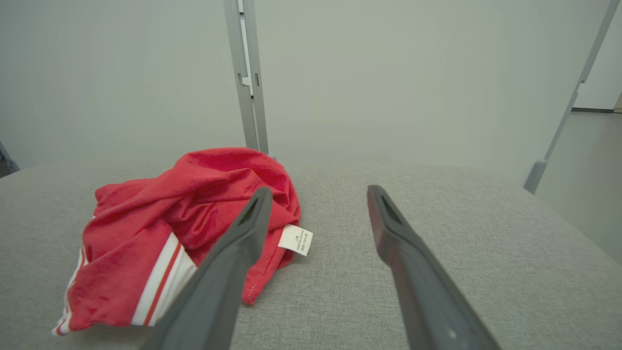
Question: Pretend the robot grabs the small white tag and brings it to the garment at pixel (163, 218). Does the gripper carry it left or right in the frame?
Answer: left

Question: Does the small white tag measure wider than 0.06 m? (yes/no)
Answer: no

